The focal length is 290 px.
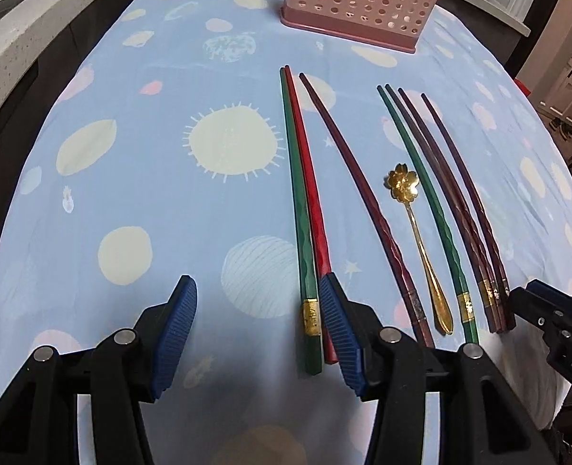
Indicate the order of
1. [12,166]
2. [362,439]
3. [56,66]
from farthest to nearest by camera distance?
[56,66], [12,166], [362,439]

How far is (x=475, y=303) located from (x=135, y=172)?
24.4cm

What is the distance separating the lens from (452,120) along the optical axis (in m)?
0.25

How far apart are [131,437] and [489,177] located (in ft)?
1.00

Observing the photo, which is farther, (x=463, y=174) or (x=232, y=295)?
(x=463, y=174)

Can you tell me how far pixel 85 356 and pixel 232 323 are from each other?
7.9 cm

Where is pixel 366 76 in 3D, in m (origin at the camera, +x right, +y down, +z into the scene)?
(0.083, -0.150, 0.251)

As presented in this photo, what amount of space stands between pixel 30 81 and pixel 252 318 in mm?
302

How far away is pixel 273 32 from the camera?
10.28 inches

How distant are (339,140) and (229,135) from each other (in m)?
0.08

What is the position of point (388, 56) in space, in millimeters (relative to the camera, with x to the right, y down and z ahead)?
(124, -198, 281)

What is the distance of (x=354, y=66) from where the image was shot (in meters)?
0.26

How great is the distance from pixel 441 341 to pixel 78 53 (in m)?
0.51

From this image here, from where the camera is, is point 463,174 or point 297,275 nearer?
point 297,275

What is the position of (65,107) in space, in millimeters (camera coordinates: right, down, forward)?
(-182, -101, 176)

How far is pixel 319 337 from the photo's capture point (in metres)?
0.14

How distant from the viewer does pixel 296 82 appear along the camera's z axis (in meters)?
0.23

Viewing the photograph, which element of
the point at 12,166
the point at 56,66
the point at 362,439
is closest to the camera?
the point at 362,439

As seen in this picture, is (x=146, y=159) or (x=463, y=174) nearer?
(x=146, y=159)

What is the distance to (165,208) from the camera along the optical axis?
0.16 m

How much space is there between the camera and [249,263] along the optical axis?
156mm

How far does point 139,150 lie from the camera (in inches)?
6.74

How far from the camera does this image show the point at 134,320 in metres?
0.13
